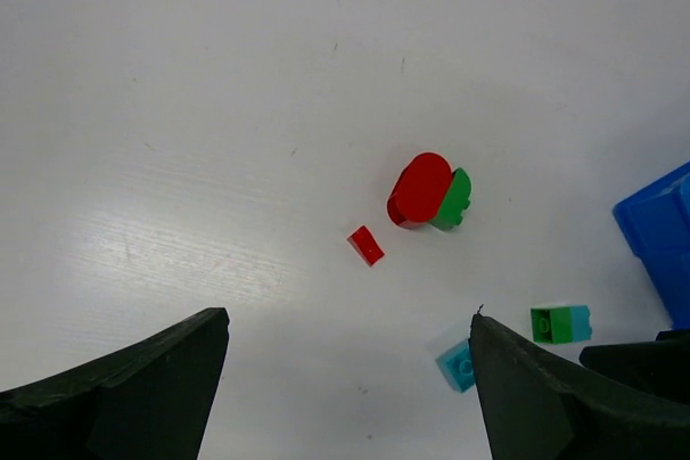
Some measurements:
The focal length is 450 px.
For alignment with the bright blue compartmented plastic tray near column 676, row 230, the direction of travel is right.
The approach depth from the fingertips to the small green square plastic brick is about 0.131 m.
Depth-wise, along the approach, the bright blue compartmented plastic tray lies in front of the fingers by 0.196 m.
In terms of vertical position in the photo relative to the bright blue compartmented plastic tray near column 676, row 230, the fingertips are further down.
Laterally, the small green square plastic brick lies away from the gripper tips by 0.171 m right.
